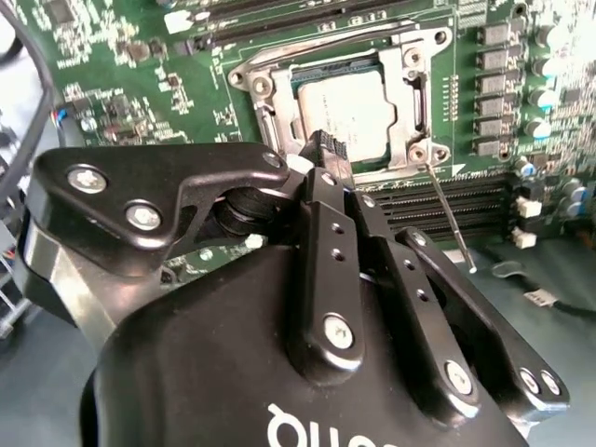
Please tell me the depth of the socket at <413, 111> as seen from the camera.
I'd estimate 17.7 centimetres.

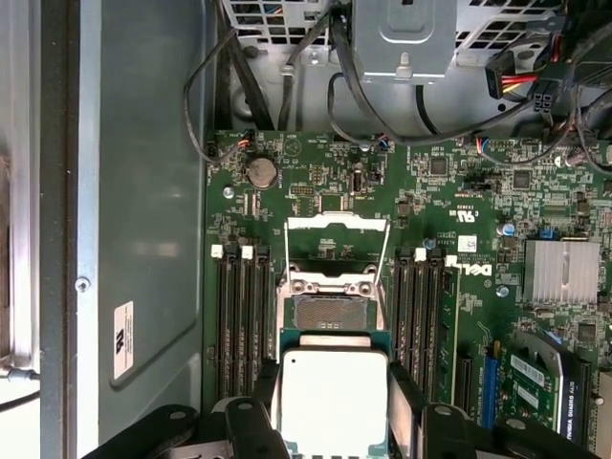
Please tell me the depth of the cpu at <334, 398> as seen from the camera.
I'd estimate 14.8 centimetres.

